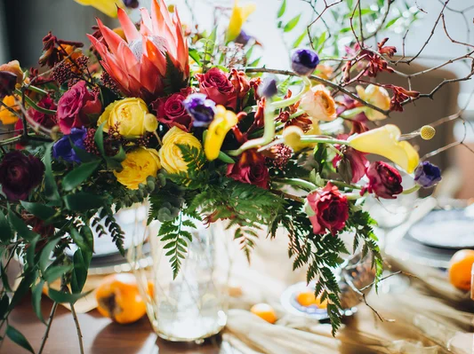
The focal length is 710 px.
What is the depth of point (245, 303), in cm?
115.3
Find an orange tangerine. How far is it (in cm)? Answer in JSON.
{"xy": [465, 267], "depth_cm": 117.1}
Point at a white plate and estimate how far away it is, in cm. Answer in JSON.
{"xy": [460, 231], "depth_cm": 135.5}
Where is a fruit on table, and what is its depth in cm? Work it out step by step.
Location: (120, 298)
Endpoints: (105, 278), (135, 320)
Size in the image = sqrt((135 - 105)**2 + (320 - 278)**2) = 52 px
Actual size ~ 7.9 cm
Distance = focal length * actual size / size in the image = 710 * 7.9 / 52 = 107.9 cm
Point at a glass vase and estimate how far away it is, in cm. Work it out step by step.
Location: (188, 288)
Endpoints: (156, 222), (192, 340)
Size in the image = sqrt((192 - 156)**2 + (340 - 222)**2) = 123 px
Actual size ~ 18.5 cm
Distance = focal length * actual size / size in the image = 710 * 18.5 / 123 = 106.8 cm
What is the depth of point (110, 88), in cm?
90.9
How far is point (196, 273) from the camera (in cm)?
106.3
